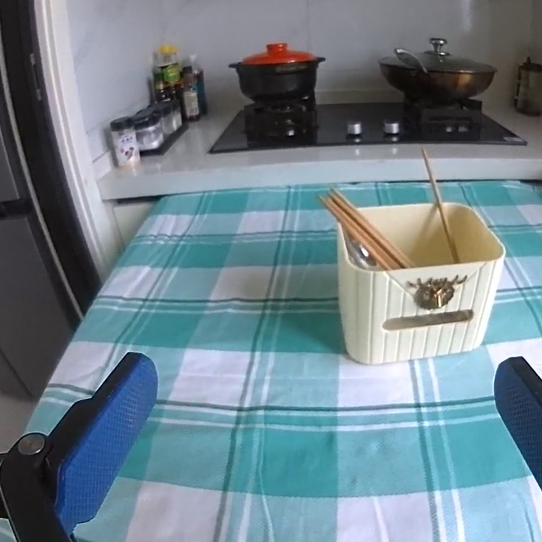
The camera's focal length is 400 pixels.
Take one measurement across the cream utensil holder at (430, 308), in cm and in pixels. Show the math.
Actual size ≈ 17.6 cm
Edge pixels: (417, 204), (426, 356)
Apparent size = √((426 − 417)² + (356 − 204)²) = 152 px
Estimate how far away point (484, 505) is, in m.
0.27
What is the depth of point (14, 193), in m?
0.73
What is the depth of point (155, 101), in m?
1.07
